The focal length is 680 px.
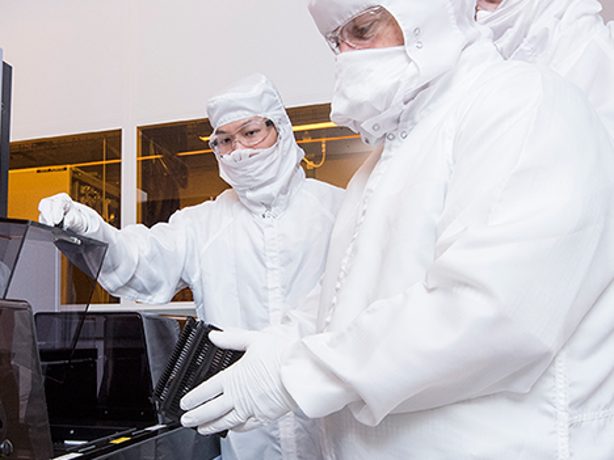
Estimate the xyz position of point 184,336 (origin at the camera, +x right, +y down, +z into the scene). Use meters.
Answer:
(-0.22, 0.18, 1.18)

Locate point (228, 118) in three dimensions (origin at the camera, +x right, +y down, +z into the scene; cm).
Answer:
(-22, -31, 187)

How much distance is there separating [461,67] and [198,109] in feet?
6.67

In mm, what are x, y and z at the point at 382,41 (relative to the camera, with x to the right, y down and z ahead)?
(115, -293, 1046)

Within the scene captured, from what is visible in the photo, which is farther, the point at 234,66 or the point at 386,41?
the point at 234,66

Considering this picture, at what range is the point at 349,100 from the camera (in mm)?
1047

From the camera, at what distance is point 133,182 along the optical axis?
2.95 meters

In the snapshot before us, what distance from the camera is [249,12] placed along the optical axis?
9.61 feet

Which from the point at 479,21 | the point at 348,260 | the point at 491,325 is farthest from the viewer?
the point at 479,21

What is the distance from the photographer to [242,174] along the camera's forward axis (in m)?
1.85

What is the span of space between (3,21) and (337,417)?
3.01 meters

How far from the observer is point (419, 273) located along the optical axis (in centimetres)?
94

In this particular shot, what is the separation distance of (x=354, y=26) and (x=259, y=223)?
0.89 m

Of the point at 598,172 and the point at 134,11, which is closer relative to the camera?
the point at 598,172

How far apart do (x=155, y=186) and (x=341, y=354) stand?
2234 millimetres

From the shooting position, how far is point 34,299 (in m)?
1.24

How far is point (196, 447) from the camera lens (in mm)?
1526

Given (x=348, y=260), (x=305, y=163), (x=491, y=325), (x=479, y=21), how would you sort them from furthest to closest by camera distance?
(x=305, y=163), (x=479, y=21), (x=348, y=260), (x=491, y=325)

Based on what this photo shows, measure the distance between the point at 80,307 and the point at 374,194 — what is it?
694mm

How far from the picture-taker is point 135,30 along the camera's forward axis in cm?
306

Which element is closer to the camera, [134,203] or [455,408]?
[455,408]

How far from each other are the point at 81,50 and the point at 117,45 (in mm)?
187

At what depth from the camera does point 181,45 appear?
9.79 feet
